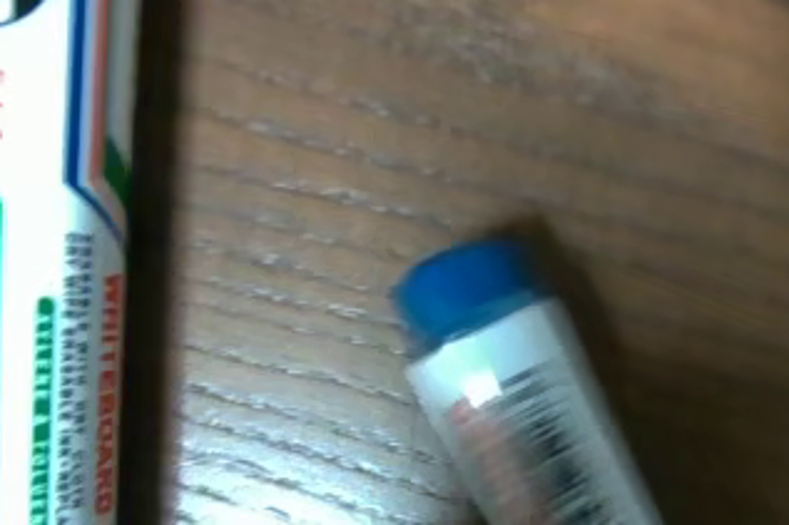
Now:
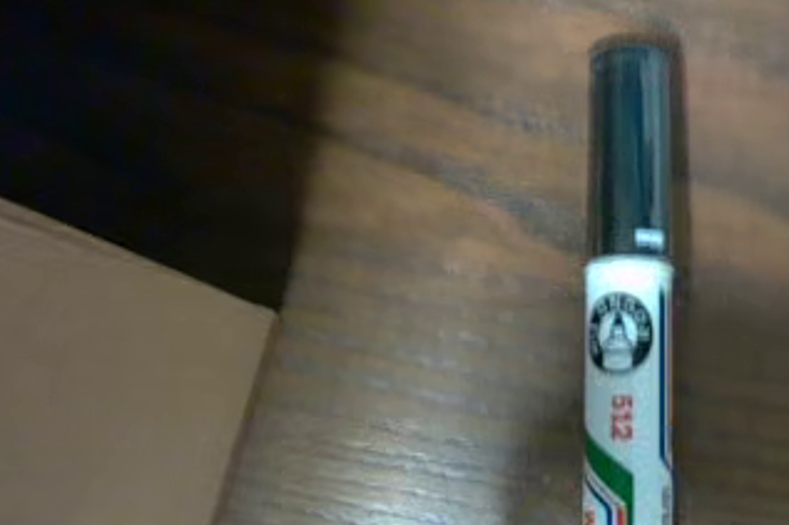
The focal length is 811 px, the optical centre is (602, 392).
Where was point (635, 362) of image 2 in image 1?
[20, 12]
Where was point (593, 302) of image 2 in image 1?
out of view
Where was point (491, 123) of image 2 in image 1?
out of view
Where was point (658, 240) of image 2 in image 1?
out of view
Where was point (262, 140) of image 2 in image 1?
out of view
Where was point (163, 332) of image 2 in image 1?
out of view
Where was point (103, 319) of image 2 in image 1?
out of view
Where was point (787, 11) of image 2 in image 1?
out of view
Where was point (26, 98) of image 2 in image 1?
out of view
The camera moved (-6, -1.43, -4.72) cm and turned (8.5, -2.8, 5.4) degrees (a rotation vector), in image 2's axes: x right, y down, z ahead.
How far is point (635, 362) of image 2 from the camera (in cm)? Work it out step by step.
Match in image 1: (20, 12)
Lens distortion: too large to triangulate
Depth by eye ≈ 13.1 cm
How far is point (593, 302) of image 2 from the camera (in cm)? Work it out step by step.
Match in image 1: out of view, so can't triangulate
Depth by eye ≈ 13.4 cm
